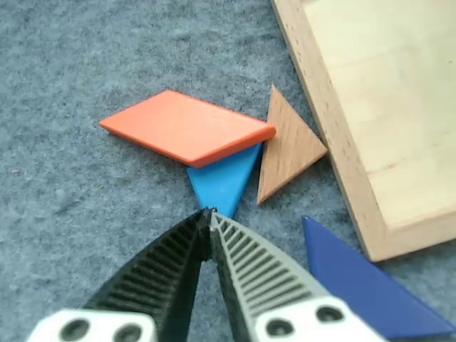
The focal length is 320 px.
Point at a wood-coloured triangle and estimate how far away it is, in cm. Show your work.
Position in the image: (288, 146)
Edge pixels: (264, 144), (325, 153)
Apparent size = sqrt((325 - 264)^2 + (153 - 144)^2) = 62 px
Real size ≈ 2.3 cm
Depth = focal length * real size / apparent size = 320 * 2.3 / 62 = 11.9 cm
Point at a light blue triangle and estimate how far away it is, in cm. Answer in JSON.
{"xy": [224, 182], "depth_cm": 12.4}
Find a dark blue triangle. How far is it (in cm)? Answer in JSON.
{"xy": [356, 292], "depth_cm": 11.2}
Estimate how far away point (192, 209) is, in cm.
13.4
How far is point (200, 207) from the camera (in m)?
0.127
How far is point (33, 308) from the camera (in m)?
0.142
